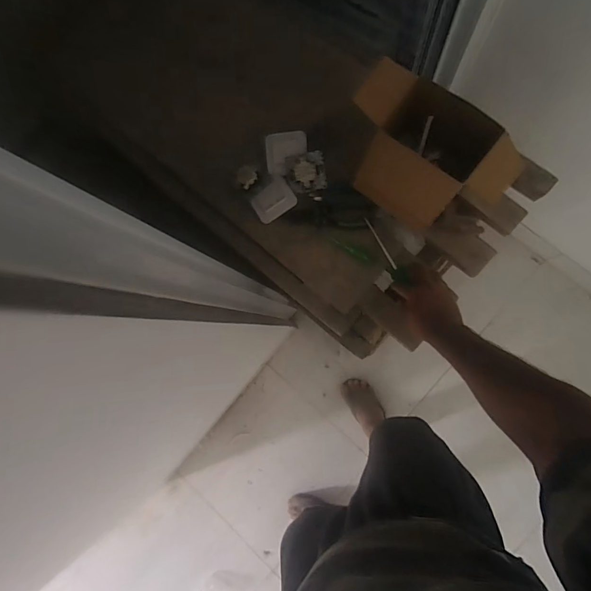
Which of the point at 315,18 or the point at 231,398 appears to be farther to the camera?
the point at 231,398

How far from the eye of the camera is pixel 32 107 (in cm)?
66.5

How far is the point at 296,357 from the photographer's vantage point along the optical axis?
1.368m

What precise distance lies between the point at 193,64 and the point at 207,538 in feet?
4.624

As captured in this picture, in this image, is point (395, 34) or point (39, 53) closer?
point (39, 53)

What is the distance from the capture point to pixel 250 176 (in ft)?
2.422

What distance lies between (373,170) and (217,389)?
39.20 inches

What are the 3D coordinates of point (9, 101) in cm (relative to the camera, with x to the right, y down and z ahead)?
(-48.4, -33.0, 64.1)

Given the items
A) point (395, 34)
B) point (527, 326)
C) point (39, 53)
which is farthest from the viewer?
point (527, 326)

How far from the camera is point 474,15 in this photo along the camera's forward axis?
655 millimetres

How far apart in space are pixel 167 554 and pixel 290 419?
0.616 m

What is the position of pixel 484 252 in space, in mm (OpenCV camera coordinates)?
(335, -77, 677)

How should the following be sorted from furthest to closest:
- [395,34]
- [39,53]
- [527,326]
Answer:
[527,326] > [395,34] > [39,53]

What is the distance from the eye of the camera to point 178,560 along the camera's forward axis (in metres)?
1.308

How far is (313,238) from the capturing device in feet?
2.369

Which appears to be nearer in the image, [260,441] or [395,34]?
[395,34]

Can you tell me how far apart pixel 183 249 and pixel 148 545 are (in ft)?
4.294

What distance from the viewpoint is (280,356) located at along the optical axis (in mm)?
1378

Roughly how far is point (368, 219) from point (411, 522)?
47.4 cm

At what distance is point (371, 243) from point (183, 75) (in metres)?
0.512

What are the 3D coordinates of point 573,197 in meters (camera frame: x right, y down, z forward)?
(0.833, -0.294, 1.144)

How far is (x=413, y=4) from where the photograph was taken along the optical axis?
2.280 ft

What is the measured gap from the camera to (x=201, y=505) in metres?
1.305
